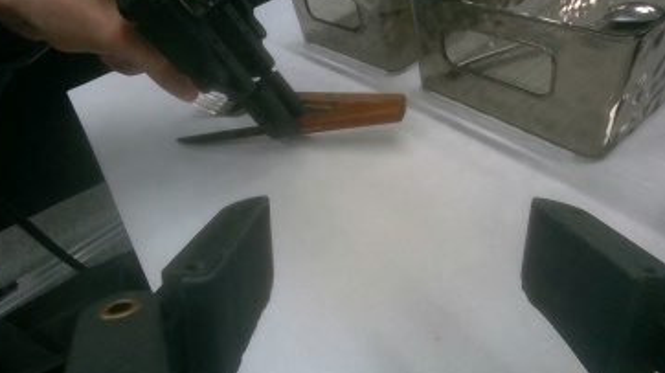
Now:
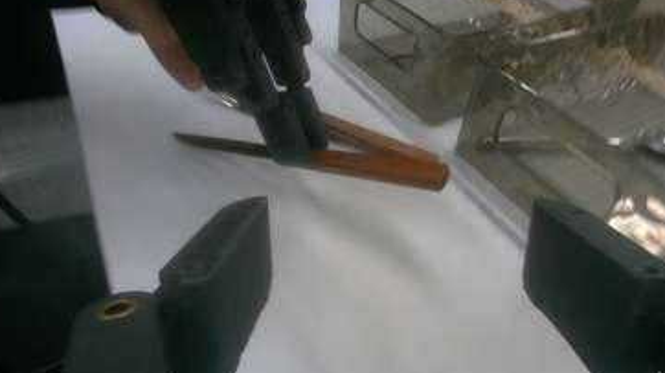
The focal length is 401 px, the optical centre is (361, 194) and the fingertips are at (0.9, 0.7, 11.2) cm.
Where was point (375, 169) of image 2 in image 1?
[347, 118]
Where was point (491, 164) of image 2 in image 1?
[457, 87]
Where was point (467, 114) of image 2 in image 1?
[419, 48]
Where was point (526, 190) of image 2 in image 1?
[493, 97]
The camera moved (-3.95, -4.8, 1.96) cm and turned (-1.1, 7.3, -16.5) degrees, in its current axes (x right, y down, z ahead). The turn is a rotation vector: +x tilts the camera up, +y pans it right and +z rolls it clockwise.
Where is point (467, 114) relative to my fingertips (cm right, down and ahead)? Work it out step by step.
In image 1: (419, 48)
Lens distortion: small
Without the rotation = (419, 48) rotated by (1.1, -7.3, 16.5) degrees = (408, 57)
Disparity in x = 408 - 467 = -59 px
Pixels from centre = 408 - 361 = 47 px
Depth = (focal length * move right - pixels from centre * move ahead) / disparity = (401 * (-3.95) - 47 * 1.96) / (-59) = (-1583.95 - 92.12) / (-59) = -1676.07 / (-59) = 28.4 cm
Right of the camera = (x - centre x) * depth / focal length = (467 - 361) * 28.4 / 401 = 7.5 cm
Down from the camera = (y - centre y) * depth / focal length = (114 - 194) * 28.4 / 401 = -5.7 cm
Offset = (right, down, depth) - fingertips = (7.5, -5.7, 28.4) - (0.9, 0.7, 11.2) = (6.6, -6.4, 17.2) cm
Is that point where the fingertips would close? no
